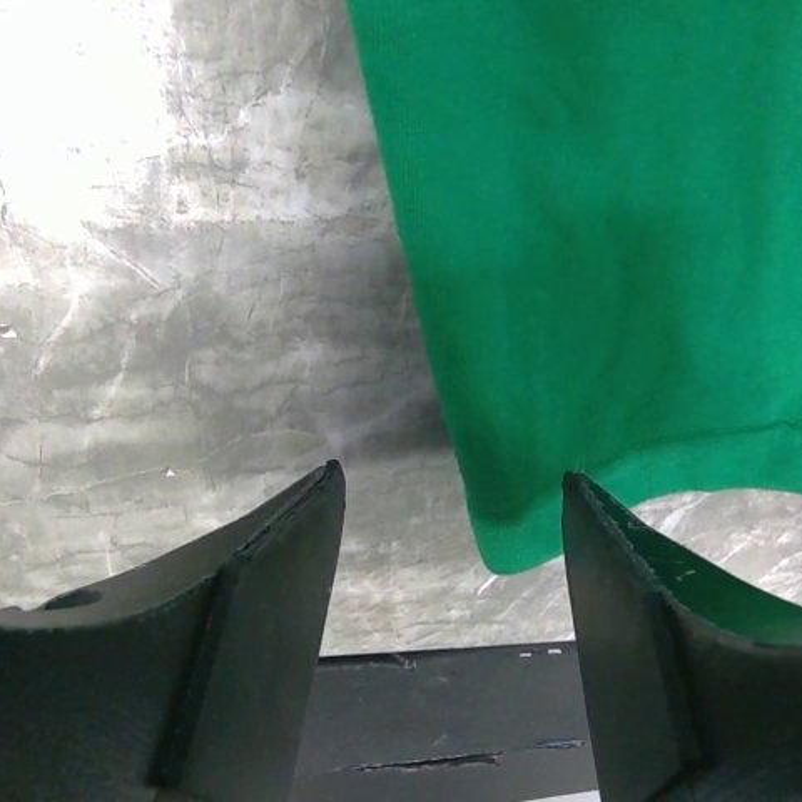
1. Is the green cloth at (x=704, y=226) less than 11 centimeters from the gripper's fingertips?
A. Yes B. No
A
